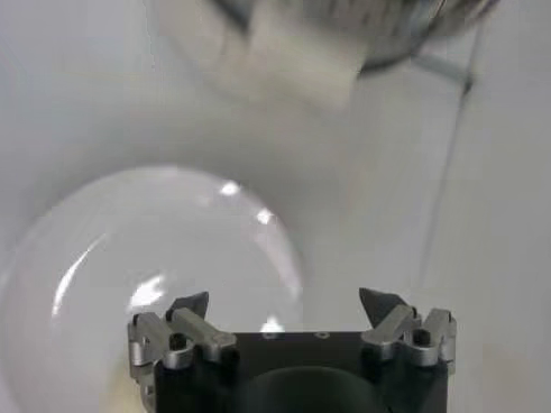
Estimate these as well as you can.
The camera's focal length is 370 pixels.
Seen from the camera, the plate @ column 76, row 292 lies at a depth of 36.9 centimetres.
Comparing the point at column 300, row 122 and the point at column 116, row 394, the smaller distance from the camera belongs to the point at column 116, row 394.
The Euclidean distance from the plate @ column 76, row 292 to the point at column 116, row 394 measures 11.5 centimetres.
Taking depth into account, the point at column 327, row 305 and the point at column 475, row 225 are 22.6 centimetres apart.
